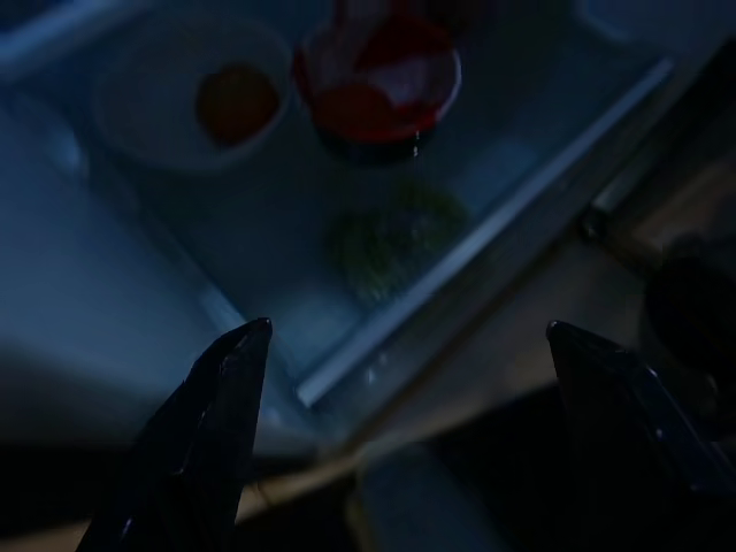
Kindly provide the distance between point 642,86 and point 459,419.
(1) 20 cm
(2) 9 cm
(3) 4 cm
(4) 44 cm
(4) 44 cm

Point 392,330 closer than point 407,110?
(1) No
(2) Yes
(2) Yes

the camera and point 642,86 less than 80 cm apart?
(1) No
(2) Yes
(2) Yes

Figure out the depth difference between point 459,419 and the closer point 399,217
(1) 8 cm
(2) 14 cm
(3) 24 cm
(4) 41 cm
(3) 24 cm

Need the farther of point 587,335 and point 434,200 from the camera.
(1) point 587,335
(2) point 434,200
(2) point 434,200

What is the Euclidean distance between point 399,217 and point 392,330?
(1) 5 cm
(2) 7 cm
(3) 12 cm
(3) 12 cm

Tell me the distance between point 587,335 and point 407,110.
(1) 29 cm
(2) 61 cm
(1) 29 cm

